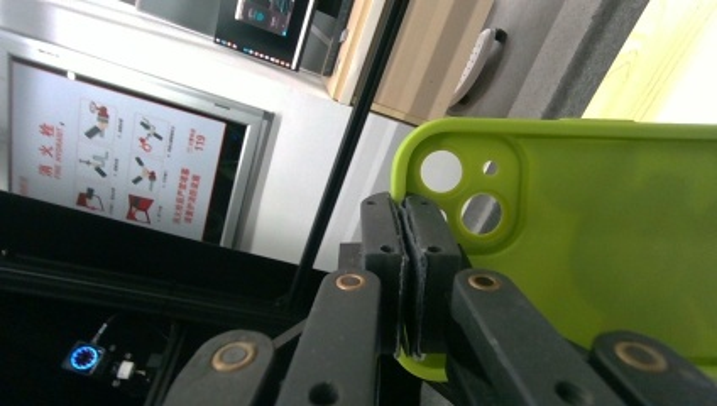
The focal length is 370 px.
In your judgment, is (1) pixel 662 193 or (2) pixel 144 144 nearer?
(1) pixel 662 193

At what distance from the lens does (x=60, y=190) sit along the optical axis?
1210mm

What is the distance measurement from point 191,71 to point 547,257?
49.53 inches

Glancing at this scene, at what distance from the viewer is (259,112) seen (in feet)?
3.967

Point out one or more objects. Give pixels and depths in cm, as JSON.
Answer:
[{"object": "green phone case", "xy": [592, 254], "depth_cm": 11.1}]

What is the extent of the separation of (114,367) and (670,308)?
1.248 m

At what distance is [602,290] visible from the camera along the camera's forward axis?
114 millimetres

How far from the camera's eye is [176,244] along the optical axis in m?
1.183

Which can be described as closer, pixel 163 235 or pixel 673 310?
pixel 673 310

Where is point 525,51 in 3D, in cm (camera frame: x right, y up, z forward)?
(70.0, 63.9, 154.3)

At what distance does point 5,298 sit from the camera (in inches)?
39.90

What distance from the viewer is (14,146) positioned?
1.132m

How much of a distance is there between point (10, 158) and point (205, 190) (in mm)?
580

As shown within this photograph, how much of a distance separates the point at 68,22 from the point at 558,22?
5.383 ft

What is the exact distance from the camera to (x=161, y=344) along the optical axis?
1087mm

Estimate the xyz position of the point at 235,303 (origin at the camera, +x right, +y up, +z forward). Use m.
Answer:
(-0.398, -0.325, 1.175)

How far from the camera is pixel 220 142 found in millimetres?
1230

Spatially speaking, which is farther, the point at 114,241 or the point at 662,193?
the point at 114,241
